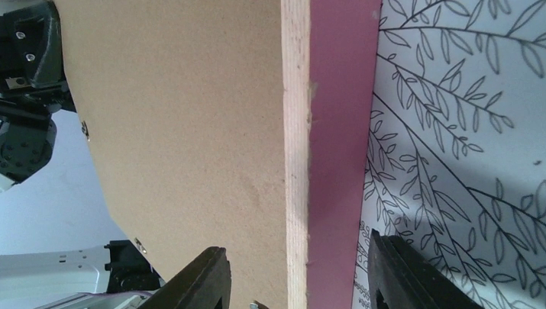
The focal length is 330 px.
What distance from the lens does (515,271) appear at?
2.39 inches

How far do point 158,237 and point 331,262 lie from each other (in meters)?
0.218

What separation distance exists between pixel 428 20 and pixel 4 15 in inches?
14.88

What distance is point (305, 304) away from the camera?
11.5 centimetres

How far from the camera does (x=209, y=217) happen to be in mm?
191

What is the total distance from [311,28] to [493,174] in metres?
0.049

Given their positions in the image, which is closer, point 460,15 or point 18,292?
point 460,15

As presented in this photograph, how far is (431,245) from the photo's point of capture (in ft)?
0.261

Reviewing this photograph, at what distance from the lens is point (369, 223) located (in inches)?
4.01

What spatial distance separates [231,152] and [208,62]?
0.040m

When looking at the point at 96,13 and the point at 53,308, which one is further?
the point at 53,308

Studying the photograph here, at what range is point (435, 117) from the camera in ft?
0.229

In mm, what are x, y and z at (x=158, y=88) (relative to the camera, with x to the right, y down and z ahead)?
(-63, -36, 184)

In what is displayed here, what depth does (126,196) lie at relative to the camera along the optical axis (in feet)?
1.064

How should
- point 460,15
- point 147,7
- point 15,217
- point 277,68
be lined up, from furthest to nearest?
point 15,217 > point 147,7 > point 277,68 > point 460,15

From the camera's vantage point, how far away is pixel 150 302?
0.210 feet

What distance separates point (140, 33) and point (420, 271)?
174 mm

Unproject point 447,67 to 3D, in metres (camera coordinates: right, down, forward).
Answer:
(0.036, -0.018, 0.065)

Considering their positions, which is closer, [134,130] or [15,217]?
[134,130]

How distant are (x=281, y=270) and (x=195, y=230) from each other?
85mm

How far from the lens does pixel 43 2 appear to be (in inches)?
11.06

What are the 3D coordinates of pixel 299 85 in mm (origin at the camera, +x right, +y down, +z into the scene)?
(7, -17, 82)

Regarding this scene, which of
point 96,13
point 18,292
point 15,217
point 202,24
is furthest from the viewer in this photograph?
point 15,217
